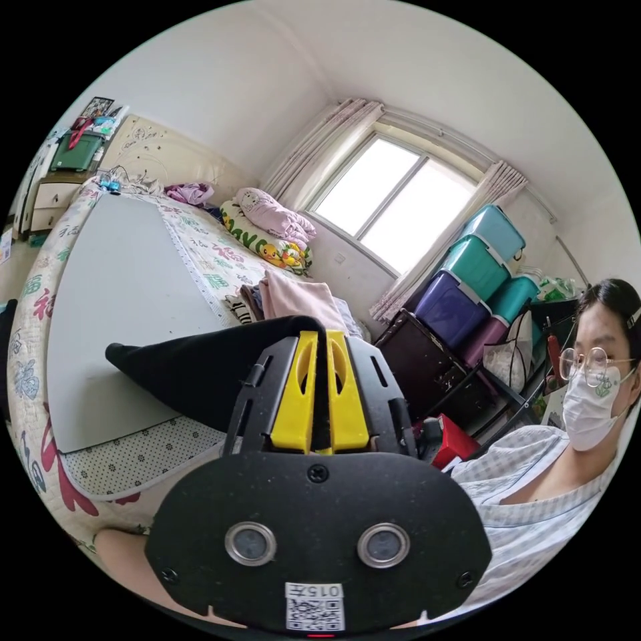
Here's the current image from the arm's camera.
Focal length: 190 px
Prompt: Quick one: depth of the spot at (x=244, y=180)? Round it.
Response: Approx. 2.0 metres.

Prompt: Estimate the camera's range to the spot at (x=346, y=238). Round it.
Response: Approx. 2.0 metres.

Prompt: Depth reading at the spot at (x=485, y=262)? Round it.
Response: Approx. 0.9 metres.

